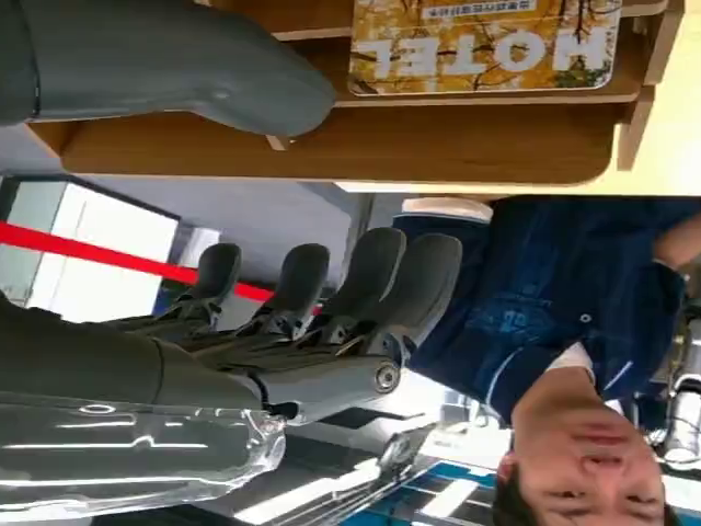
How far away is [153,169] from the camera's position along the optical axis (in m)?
0.23

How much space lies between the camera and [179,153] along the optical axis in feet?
0.74

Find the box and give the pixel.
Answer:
(337, 141)

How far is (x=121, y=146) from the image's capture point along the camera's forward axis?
0.757ft

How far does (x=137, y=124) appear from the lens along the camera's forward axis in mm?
231

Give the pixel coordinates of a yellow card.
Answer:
[484, 43]

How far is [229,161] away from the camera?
220mm

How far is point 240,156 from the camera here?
8.67 inches
